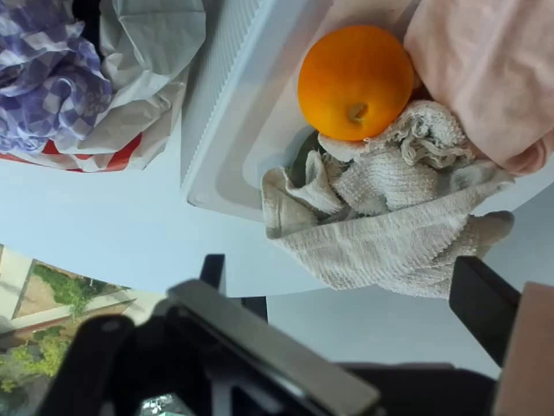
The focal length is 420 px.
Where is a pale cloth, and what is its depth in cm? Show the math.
Location: (385, 242)
Opposite edges: (316, 278), (460, 125)
Size in pixels = sqrt((460 - 316)^2 + (278 - 125)^2) = 210 px
Actual size ≈ 16.8 cm
Depth = focal length * actual size / size in pixels = 420 * 16.8 / 210 = 33.6 cm
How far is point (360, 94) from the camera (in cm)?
26.5
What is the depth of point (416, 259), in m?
0.333
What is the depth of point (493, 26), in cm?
25.1
